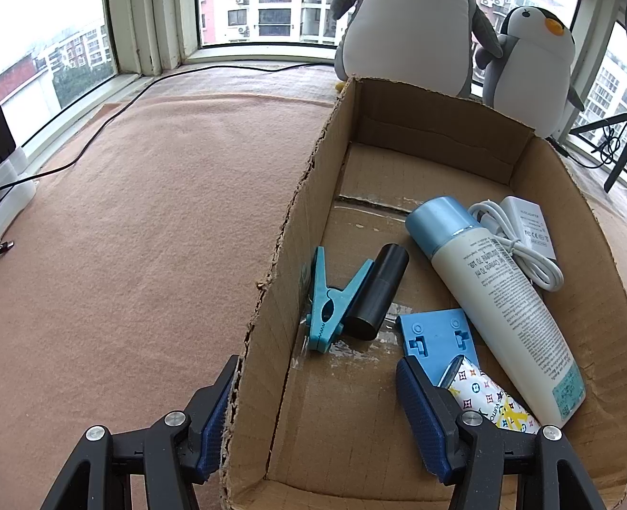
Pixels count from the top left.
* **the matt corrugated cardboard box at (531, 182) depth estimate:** 18.9 centimeters
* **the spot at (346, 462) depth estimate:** 9.6 centimeters
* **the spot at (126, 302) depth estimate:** 14.1 centimeters
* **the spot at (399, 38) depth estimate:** 25.8 centimeters
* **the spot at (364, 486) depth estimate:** 8.9 centimeters
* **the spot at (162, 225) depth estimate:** 17.7 centimeters
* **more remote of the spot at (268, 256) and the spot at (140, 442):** The spot at (268, 256)
